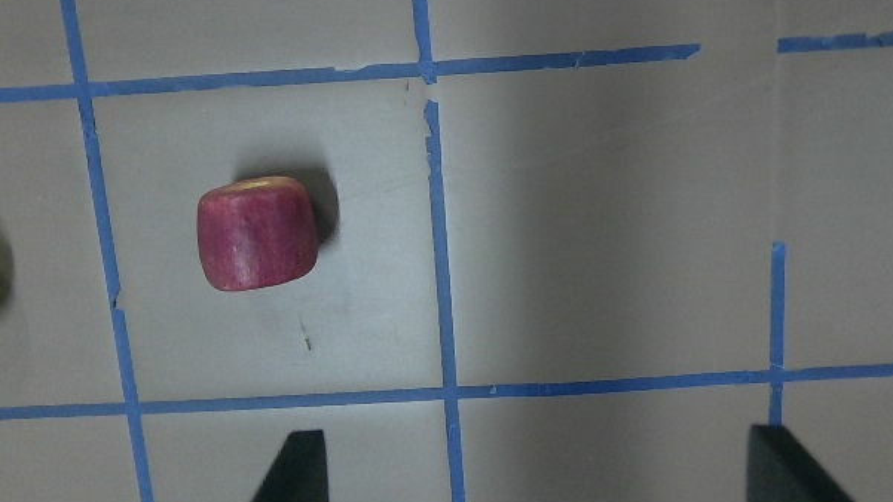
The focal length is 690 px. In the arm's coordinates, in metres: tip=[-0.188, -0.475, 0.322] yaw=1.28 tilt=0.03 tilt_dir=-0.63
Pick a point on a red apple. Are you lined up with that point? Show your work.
Red apple: at (259, 242)
Going straight down, the gripper lands at: (505, 209)
Offset right in the picture ≈ -0.152 m
Offset up in the picture ≈ -0.007 m
Picture right, in the arm's axes = (cos(yaw), sin(yaw)) = (cos(1.28), sin(1.28)) = (0.287, 0.958)
Picture up, in the arm's axes = (-sin(yaw), cos(yaw)) = (-0.958, 0.287)
Move = offset right * picture right + offset up * picture up = -0.152 * (0.287, 0.958) + (-0.007) * (-0.958, 0.287) = (-0.037, -0.148) m
Goal = tip + move = (-0.188, -0.475) + (-0.037, -0.148) = (-0.225, -0.623) m
Distance to move = sqrt((-0.037)^2 + (-0.148)^2) = 0.153 m
Lined up (within 0.02 m)? 0.153 >= 0.02, so no
